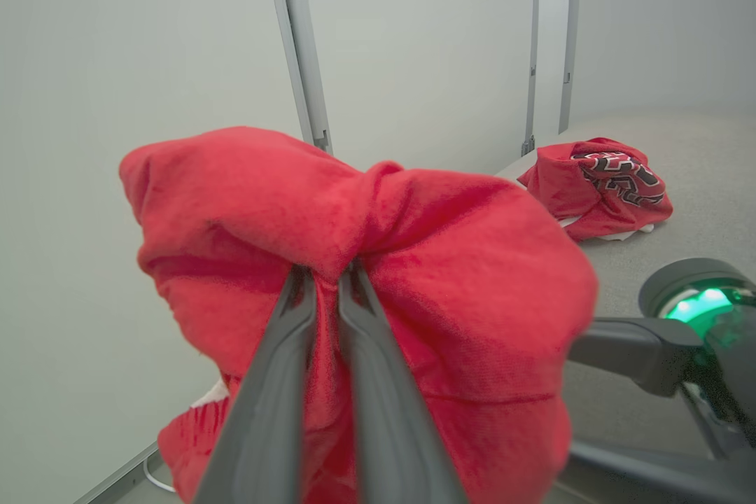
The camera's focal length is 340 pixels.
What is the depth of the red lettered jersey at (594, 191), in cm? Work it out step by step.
Actual size ≈ 12.2 cm
Endpoints: (586, 140), (602, 239)
Size in the image = √((602 - 586)² + (239 - 140)²) = 100 px
Depth = focal length · actual size / size in the image = 340 · 12.2 / 100 = 41.5 cm
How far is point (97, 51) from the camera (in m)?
0.448
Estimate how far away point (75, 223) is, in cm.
47.6
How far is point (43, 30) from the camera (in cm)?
40.5
